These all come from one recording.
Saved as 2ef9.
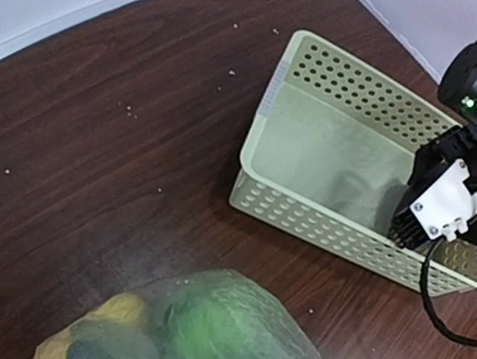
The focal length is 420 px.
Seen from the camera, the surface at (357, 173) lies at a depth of 49 cm.
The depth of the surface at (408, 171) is 52 cm.
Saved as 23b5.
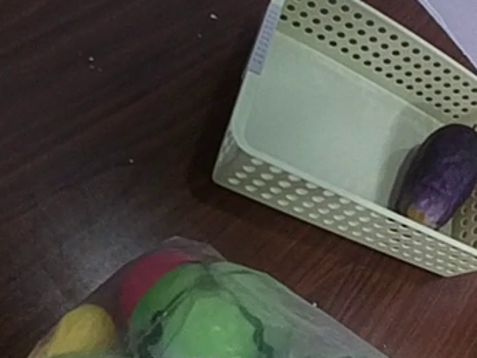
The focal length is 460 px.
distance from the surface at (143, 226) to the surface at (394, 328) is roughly 24 cm
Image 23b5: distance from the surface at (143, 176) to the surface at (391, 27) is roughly 28 cm
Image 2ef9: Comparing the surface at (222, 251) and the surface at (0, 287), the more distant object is the surface at (222, 251).
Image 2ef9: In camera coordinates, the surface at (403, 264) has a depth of 40 cm.
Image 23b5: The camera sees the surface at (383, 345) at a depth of 38 cm.
